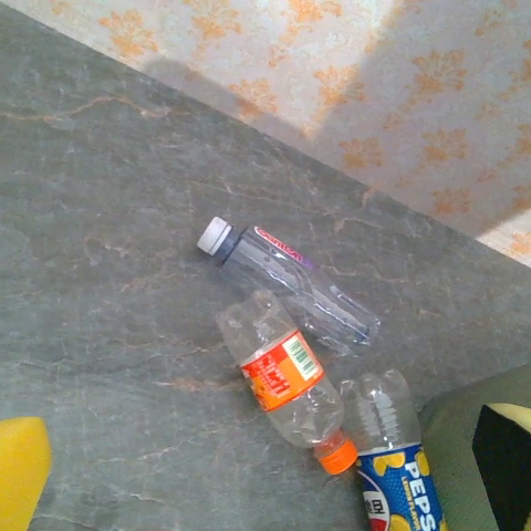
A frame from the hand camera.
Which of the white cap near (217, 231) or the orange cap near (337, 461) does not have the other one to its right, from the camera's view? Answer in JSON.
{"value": "the orange cap"}
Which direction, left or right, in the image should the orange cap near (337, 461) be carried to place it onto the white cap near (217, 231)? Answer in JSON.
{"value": "left"}
